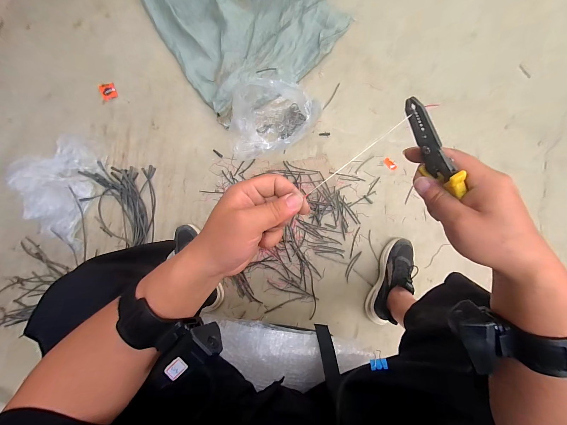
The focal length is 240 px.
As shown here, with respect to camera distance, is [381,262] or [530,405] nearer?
[530,405]

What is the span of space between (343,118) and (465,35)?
0.585m

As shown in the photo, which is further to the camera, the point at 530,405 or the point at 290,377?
the point at 290,377

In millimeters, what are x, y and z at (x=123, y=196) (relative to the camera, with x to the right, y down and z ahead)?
(-514, -52, 779)

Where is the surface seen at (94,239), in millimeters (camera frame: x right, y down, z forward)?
(-588, 84, 756)

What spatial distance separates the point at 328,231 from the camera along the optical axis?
2.609 ft

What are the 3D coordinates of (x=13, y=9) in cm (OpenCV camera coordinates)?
(-99.1, -74.6, 89.2)

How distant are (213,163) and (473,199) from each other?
740 millimetres

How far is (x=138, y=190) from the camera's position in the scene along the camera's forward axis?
30.92 inches

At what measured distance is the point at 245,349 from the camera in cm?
50.1

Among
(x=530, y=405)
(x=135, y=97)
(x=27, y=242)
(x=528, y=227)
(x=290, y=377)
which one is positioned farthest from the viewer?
(x=135, y=97)

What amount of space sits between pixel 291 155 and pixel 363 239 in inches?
14.66

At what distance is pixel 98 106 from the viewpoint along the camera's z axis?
0.841 m

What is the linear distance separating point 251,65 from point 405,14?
2.097 ft

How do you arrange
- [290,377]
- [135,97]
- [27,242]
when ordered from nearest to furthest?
1. [290,377]
2. [27,242]
3. [135,97]

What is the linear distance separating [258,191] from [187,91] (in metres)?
0.810

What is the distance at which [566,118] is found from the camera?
899mm

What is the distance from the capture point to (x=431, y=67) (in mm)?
870

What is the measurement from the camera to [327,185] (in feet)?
2.674

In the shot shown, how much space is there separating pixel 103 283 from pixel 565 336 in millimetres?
523

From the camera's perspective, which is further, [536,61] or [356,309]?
[536,61]

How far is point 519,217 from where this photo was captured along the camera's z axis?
20.1cm

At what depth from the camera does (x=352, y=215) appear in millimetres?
806
